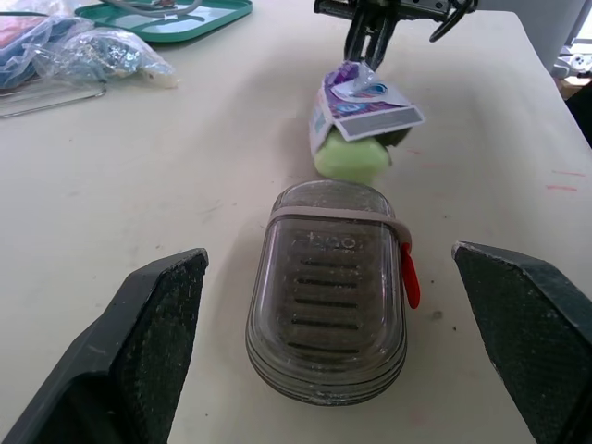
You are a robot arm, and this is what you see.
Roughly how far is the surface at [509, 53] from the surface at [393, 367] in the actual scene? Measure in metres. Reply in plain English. A straight line from the surface at [509, 53] to the surface at [393, 367] would be 0.469 metres long.
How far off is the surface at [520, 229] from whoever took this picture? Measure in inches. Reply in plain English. The surface at [520, 229] has a depth from the camera of 8.8 inches.
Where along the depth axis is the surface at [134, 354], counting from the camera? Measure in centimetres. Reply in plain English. The surface at [134, 354] lies at roughly 6.1 centimetres from the camera.
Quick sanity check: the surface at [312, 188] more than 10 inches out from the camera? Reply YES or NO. NO
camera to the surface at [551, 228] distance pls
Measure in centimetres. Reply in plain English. The distance from the camera to the surface at [551, 228] is 22.4 centimetres.
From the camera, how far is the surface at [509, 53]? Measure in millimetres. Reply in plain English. The range from the camera to the surface at [509, 53] is 447 millimetres.
